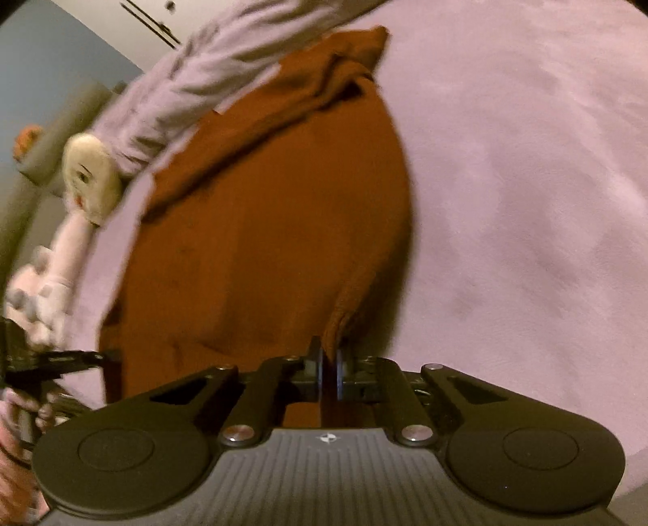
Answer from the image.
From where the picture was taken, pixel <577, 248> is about 10.8 cm away.
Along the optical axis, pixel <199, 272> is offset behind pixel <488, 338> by 14.0 cm.
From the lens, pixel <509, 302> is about 12.4 cm away.
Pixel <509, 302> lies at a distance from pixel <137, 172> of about 88.5 cm.
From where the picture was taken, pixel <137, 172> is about 68.8 cm away.
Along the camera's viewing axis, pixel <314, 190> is 22.5 cm out.
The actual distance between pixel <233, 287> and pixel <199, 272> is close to 6.4 cm.
